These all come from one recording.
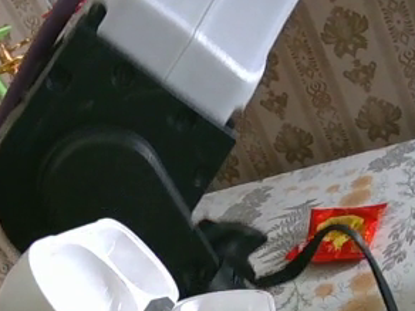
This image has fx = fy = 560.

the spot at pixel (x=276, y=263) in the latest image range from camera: 61.2 cm
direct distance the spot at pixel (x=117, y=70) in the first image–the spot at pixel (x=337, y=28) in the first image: 67.1 cm
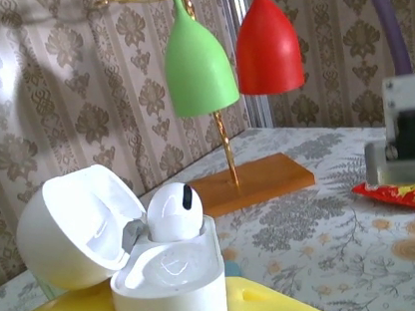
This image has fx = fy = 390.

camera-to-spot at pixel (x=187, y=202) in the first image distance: 16.4 cm
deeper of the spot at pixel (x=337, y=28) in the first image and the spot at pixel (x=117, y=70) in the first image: The spot at pixel (x=337, y=28) in the first image
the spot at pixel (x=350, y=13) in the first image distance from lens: 76.2 cm
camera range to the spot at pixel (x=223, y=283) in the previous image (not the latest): 18.5 cm
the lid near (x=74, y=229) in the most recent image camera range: 6.7 cm
